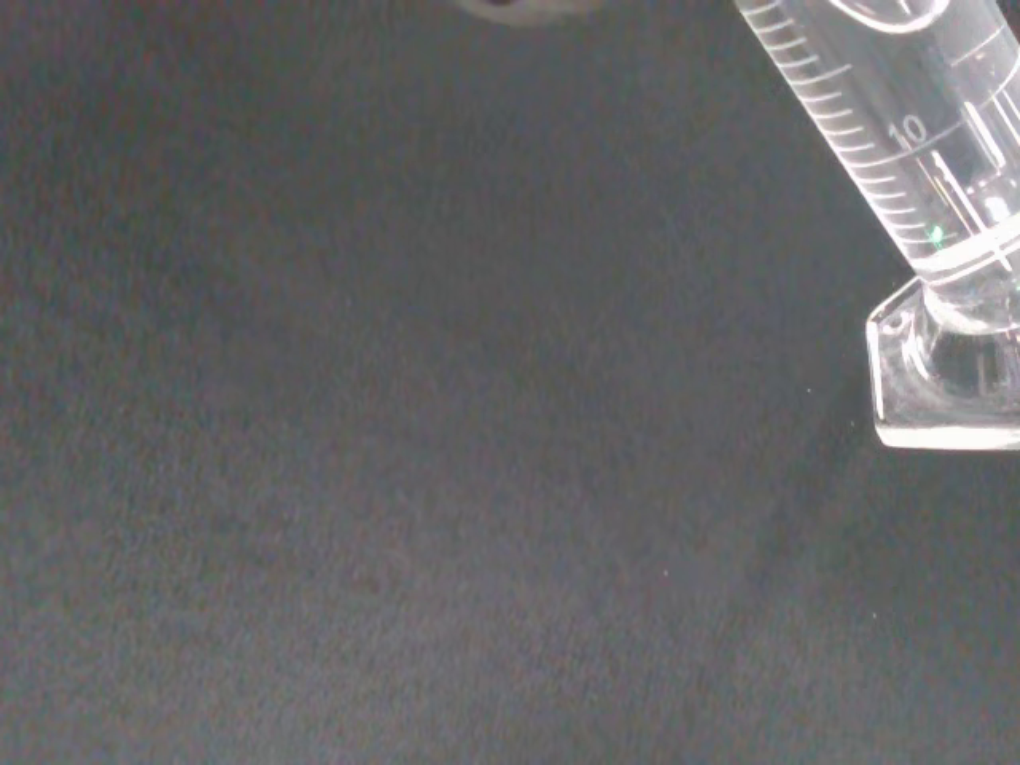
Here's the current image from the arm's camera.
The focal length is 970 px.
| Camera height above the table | 264 millimeters |
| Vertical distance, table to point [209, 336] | 0 millimeters |
